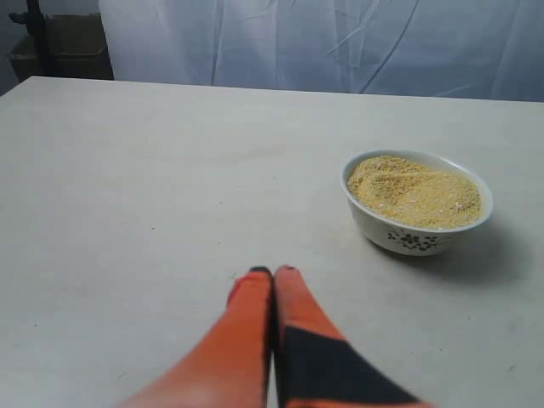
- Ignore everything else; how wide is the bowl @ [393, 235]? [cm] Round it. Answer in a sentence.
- In reality, the bowl @ [393, 235] is 12 cm wide.
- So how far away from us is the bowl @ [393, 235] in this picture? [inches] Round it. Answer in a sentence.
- The distance between the lens and the bowl @ [393, 235] is 13 in.
